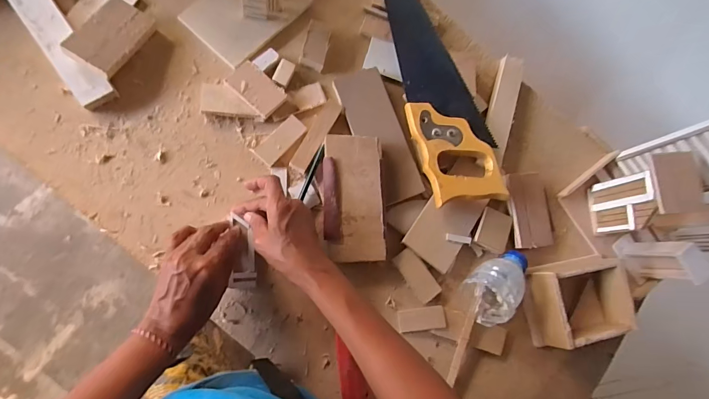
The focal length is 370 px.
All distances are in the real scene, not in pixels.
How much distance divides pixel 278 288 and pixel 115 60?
32.4 centimetres

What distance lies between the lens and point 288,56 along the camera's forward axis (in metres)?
0.48

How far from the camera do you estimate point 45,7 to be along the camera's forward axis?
42.6 cm

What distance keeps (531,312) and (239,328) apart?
0.37m

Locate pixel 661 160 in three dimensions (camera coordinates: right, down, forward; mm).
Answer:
(360, -46, 434)

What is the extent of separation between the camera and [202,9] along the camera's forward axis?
1.571 feet

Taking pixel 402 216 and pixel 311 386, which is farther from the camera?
pixel 402 216

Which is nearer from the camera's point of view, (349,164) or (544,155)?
(349,164)

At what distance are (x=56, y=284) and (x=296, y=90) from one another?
1118mm

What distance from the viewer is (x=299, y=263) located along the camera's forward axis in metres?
0.37

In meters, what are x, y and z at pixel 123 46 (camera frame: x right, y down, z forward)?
(-0.269, -0.178, 0.429)

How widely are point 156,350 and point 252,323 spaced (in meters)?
0.11

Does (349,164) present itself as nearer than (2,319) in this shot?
Yes

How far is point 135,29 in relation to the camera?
1.443 ft

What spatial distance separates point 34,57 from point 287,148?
1.010ft

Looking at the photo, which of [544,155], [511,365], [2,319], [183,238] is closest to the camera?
[183,238]

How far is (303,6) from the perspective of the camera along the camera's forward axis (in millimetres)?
507

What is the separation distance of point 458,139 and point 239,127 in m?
0.28

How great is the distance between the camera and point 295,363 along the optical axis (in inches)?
16.95

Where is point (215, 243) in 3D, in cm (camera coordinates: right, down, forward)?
(-14.4, 4.6, 38.2)

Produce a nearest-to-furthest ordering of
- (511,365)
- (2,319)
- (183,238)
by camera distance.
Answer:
(183,238), (511,365), (2,319)

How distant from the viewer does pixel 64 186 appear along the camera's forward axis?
421mm

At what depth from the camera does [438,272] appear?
0.47 meters
